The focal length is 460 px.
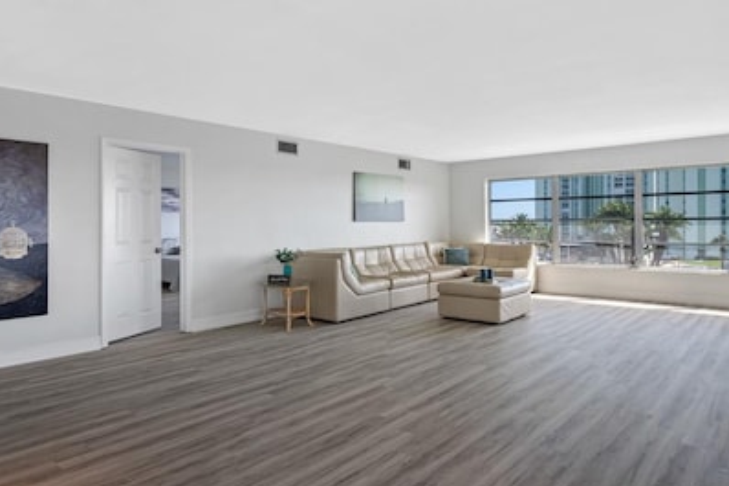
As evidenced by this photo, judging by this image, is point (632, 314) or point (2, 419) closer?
point (2, 419)

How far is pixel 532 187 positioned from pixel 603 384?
5907 mm

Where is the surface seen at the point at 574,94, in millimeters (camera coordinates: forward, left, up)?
(4358, -2143, 1516)

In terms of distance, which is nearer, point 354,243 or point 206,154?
point 206,154

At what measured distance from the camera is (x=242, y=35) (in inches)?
128

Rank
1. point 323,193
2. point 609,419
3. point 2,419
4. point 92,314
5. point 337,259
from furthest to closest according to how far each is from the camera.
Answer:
point 323,193, point 337,259, point 92,314, point 2,419, point 609,419

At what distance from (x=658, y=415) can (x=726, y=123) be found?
15.5 feet

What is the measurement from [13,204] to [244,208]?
240 centimetres

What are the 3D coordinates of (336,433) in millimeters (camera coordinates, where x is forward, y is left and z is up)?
(3023, 151, -1178)

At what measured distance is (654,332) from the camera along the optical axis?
16.7 feet

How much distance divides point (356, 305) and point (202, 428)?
11.5 ft

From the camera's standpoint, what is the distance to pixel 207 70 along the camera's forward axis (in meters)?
4.04

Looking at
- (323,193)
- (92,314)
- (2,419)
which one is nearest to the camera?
(2,419)

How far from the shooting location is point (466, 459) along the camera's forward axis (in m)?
2.60

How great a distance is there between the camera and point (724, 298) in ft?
21.1

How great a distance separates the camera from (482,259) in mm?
8689

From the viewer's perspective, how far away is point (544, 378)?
379cm

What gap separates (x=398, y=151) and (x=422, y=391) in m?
5.55

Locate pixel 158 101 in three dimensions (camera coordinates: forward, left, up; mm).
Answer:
(5146, 2141, 1522)

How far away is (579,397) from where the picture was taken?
336 cm

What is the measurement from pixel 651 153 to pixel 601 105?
10.4 ft

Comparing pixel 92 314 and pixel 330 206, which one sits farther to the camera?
pixel 330 206

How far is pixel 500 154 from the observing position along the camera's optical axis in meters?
8.64
